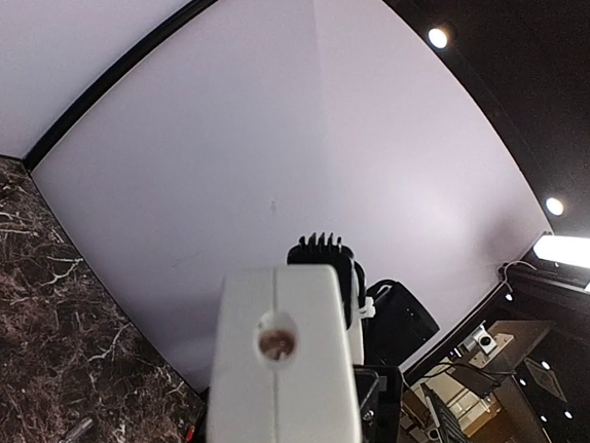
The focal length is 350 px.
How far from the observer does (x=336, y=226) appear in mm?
760

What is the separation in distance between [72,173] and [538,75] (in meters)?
2.471

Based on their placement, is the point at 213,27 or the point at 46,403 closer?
the point at 46,403

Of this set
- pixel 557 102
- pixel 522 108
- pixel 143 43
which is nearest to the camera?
pixel 143 43

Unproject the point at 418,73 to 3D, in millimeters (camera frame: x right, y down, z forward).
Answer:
(297, -352, 757)

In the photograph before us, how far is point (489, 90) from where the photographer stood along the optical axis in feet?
7.251

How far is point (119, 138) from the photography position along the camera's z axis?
0.748 m

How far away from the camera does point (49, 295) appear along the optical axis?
1.612 ft

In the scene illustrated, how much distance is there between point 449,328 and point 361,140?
0.490m

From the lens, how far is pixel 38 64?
51.7 cm

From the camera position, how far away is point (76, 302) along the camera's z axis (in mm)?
548

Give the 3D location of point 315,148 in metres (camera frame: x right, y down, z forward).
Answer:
(0.044, -0.159, 0.759)

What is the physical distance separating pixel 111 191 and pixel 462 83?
88.6 centimetres

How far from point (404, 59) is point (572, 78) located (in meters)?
1.634

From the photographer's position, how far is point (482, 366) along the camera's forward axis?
70.3 centimetres

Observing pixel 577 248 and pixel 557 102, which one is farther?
pixel 557 102

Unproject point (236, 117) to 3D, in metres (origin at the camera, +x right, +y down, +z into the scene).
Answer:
(-0.128, -0.231, 0.755)

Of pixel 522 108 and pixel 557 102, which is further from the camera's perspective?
pixel 522 108

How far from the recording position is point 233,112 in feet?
2.475

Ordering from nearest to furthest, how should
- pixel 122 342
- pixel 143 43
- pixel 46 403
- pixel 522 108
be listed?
pixel 46 403, pixel 122 342, pixel 143 43, pixel 522 108

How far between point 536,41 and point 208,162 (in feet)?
6.881

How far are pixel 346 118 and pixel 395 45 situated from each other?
0.231 meters

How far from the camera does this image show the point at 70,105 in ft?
2.334
